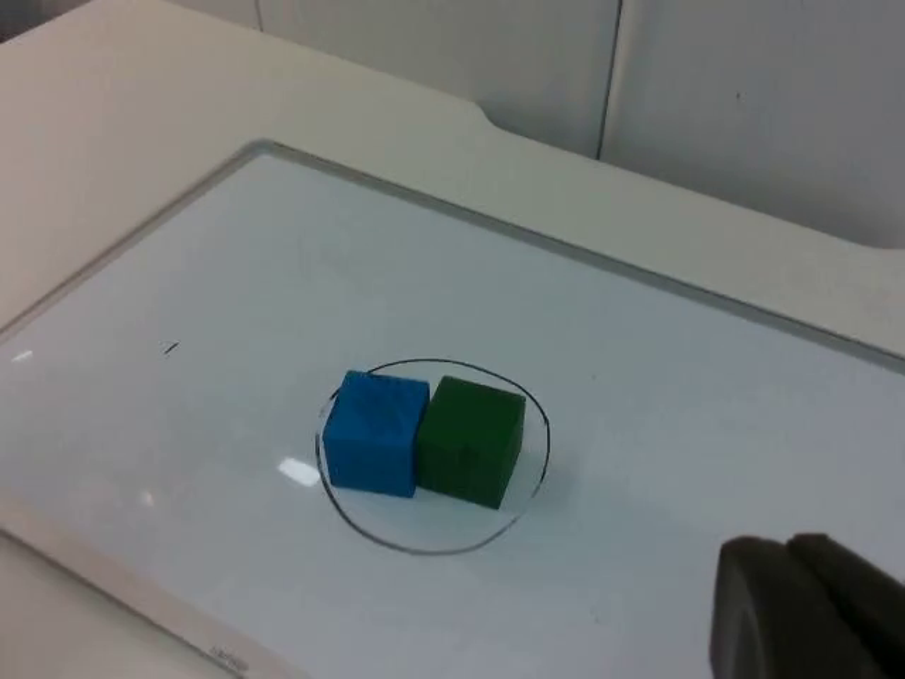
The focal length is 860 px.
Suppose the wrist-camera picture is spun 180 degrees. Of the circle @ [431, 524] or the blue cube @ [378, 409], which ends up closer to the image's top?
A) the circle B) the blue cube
A
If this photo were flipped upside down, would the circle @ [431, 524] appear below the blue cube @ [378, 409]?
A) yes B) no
B
